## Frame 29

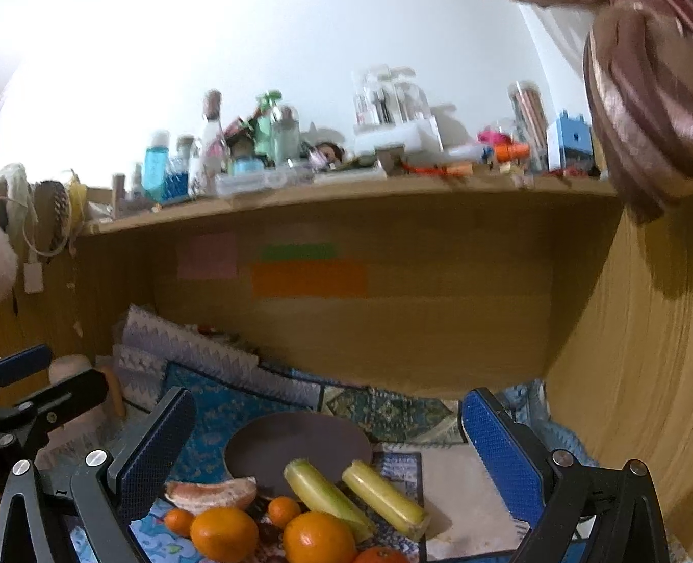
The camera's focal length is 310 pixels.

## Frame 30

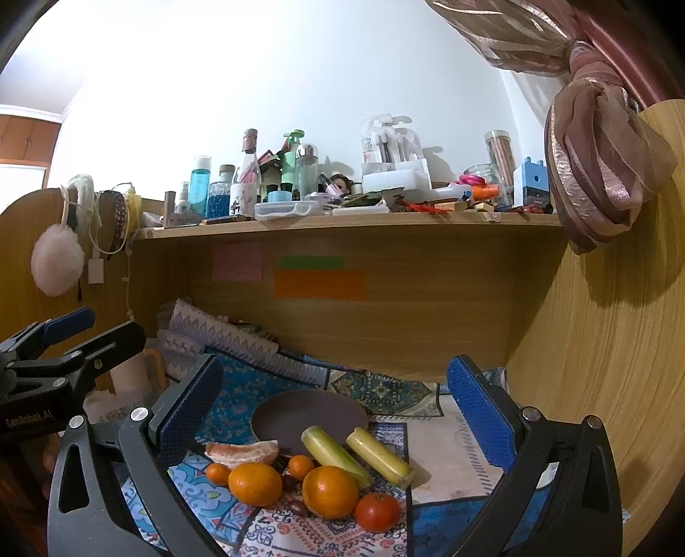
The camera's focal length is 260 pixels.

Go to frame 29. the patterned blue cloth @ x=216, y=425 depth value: 17.5 in
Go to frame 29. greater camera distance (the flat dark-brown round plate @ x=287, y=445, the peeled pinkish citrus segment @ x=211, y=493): the flat dark-brown round plate
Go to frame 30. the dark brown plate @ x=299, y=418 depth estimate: 16.6 in
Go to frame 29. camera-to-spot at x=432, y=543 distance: 8.4 in
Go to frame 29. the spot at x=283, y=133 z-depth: 15.8 in
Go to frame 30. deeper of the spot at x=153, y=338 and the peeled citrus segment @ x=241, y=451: the spot at x=153, y=338
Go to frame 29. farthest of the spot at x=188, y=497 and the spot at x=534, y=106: the spot at x=534, y=106
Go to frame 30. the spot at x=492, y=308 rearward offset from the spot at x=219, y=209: 2.8 in
